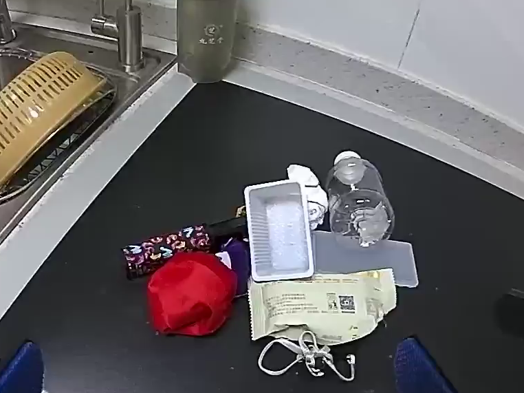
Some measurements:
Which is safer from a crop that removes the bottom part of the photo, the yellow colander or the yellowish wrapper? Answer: the yellow colander
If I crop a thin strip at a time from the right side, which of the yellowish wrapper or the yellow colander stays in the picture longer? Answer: the yellow colander
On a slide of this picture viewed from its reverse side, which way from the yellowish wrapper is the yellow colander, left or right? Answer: right
